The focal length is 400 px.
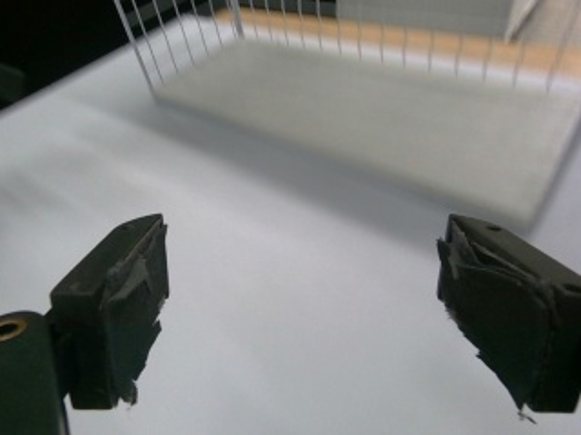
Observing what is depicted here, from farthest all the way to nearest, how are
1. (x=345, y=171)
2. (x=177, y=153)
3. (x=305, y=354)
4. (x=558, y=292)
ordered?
(x=177, y=153) > (x=345, y=171) > (x=305, y=354) > (x=558, y=292)

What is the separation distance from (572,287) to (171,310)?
22.6cm

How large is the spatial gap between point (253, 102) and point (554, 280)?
14.17 inches

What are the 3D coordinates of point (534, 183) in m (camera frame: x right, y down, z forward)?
(0.163, -0.023, 0.272)

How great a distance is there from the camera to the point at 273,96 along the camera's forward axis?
39.8 cm

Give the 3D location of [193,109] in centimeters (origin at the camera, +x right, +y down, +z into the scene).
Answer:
(-10.4, -11.5, 41.4)

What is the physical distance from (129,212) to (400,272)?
0.707ft

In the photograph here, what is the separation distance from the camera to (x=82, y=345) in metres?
0.07

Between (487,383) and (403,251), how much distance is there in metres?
0.09

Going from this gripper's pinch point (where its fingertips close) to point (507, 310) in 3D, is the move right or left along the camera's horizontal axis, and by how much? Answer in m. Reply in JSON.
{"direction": "right", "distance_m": 0.038}

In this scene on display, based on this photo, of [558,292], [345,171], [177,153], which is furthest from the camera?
[177,153]

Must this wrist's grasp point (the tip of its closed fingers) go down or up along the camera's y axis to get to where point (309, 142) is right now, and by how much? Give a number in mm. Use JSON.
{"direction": "up", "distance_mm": 71}

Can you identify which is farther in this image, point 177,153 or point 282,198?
point 177,153

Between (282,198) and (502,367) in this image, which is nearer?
(502,367)

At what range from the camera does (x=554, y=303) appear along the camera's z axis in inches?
2.63

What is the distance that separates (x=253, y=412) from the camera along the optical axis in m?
0.20

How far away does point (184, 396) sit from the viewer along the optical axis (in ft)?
0.70

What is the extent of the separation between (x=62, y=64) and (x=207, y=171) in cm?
58.8

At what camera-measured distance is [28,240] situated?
1.019ft

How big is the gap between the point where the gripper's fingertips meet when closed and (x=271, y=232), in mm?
174

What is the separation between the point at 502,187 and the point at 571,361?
22.8 centimetres

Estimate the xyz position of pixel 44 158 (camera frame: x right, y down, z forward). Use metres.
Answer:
(-0.251, -0.060, 0.388)

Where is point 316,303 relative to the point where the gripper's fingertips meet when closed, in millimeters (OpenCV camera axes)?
(13, 46, 131)

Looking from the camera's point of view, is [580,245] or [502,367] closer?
[502,367]

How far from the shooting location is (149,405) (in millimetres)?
212

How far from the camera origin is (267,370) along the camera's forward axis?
218 mm

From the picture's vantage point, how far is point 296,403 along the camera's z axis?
0.673 feet
